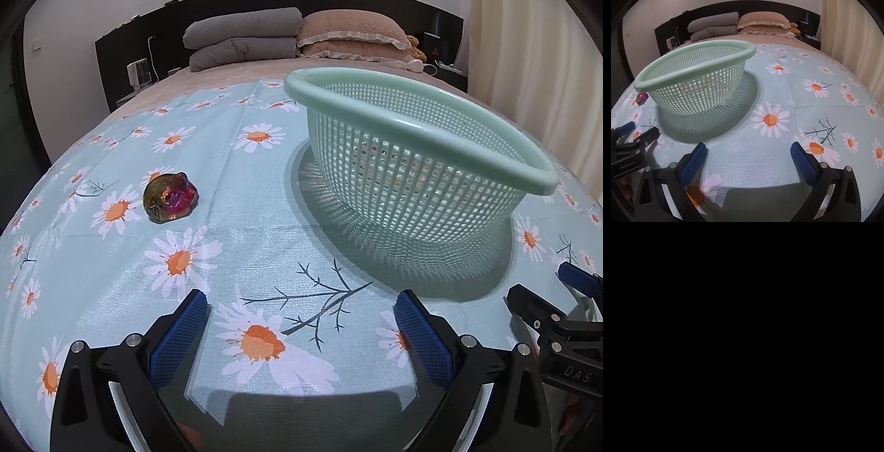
Find the distance between the basket at column 696, row 81 and the point at column 741, row 136. Answer in mm. Use a full sentence. A straight line from the basket at column 696, row 81 to the point at column 741, row 136 would be 79 mm long.
Please estimate how far the point at column 679, row 41 lies from the point at column 726, row 201. Answer in mm. Use a full sentence. Measured point to point, the point at column 679, row 41 and the point at column 726, row 201 are 2033 mm apart.
Is the distance from the camera to the basket at column 696, row 81 greater than the distance to the point at column 679, row 41? No
how far the point at column 723, row 37 from the point at column 800, row 175
Answer in mm. Use a full sentence. The vector from the point at column 723, row 37 to the point at column 800, row 175 has a length of 1189 mm.
Report the depth value at the point at column 661, row 136. Answer in mm. Use a full sentence. The distance from the camera to the point at column 661, row 136 is 116 mm.
Is the point at column 723, row 37 at a shallower depth than the point at column 768, row 42? No
Along the viewing direction, how far away is the point at column 800, row 175? Answer in mm. Use a full sentence. Looking through the camera, the point at column 800, row 175 is about 85 mm away.
